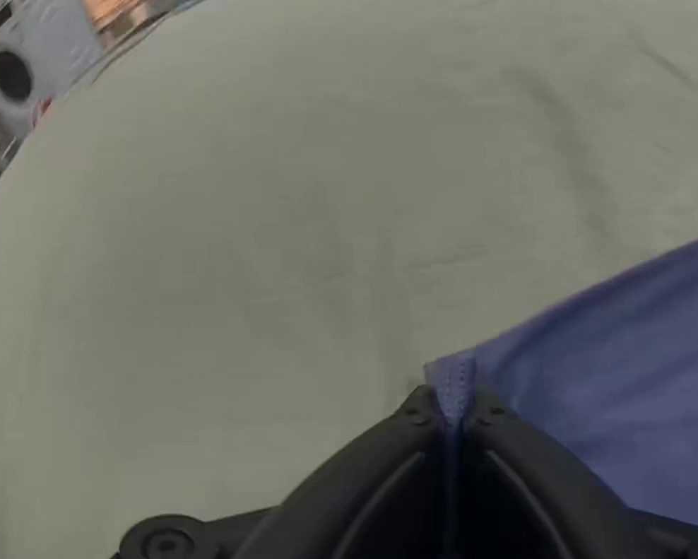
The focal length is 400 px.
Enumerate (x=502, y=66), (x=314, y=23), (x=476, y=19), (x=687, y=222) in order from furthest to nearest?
(x=314, y=23), (x=476, y=19), (x=502, y=66), (x=687, y=222)

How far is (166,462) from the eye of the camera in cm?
15.8

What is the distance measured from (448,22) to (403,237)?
24.2 cm

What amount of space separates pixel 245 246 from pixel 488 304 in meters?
0.128

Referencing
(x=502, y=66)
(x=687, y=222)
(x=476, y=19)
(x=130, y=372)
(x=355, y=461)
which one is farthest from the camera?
(x=476, y=19)

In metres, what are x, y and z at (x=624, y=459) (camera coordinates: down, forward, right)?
(0.073, 0.117, 0.096)

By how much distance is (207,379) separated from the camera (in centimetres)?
17.4

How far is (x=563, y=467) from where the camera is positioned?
0.290 feet

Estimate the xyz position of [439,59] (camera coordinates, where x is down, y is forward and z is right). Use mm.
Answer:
(-160, 258, 60)

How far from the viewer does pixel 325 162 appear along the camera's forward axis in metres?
0.228

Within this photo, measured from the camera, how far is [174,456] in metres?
0.158

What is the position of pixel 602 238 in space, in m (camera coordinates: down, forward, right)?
(-0.015, 0.140, 0.102)

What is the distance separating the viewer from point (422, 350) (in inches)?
5.75

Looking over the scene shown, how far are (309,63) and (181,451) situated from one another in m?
0.310

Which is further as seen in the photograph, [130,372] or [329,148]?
[329,148]

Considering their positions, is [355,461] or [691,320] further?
[691,320]

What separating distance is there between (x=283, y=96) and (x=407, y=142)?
0.137m

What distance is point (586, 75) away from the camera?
0.649ft

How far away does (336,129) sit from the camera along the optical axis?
244 mm

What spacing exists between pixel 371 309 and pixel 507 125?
12.6 cm

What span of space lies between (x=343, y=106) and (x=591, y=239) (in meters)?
0.186

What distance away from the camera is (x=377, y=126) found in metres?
0.231

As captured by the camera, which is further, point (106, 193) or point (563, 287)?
point (106, 193)
